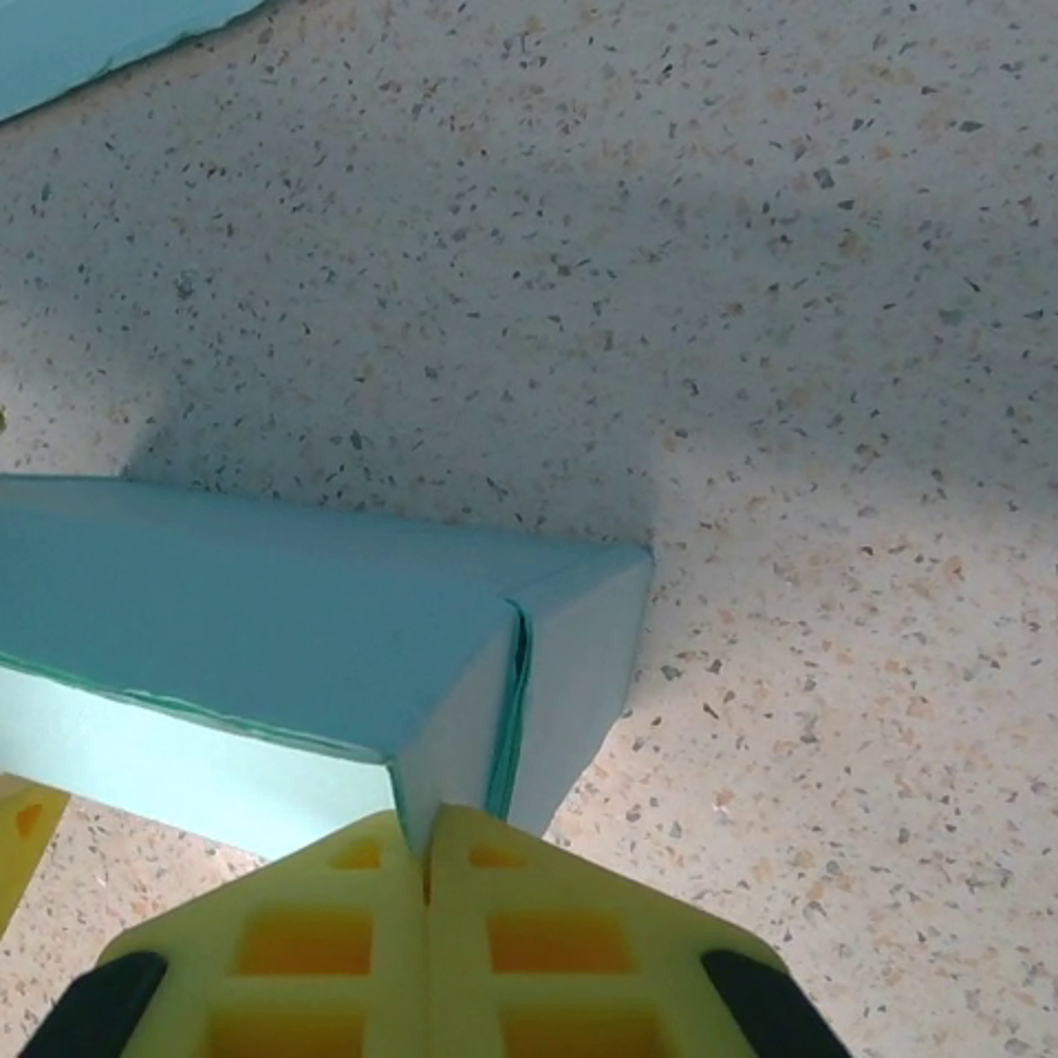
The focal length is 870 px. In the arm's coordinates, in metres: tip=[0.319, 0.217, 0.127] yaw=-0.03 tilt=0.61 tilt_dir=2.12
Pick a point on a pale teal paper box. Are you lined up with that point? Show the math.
Pale teal paper box: pixel (254, 673)
Going straight down, the gripper lands at: (522, 778)
Gap right in the picture ≈ -0.020 m
Gap up in the picture ≈ 0.019 m
Picture right, in the arm's axes = (cos(yaw), sin(yaw)) = (cos(-0.03), sin(-0.03)) = (1.000, -0.030)
Picture up, in the arm's axes = (-sin(yaw), cos(yaw)) = (0.030, 1.000)
Move = gap right × picture right + gap up × picture up = -0.020 × (1.000, -0.030) + 0.019 × (0.030, 1.000) = (-0.019, 0.020) m
Goal = tip + move = (0.319, 0.217) + (-0.019, 0.020) = (0.300, 0.237) m
Length of the move = √((-0.019)² + 0.020²) = 0.028 m
Lined up (within 0.02 m)? 0.028 ≥ 0.02, so no
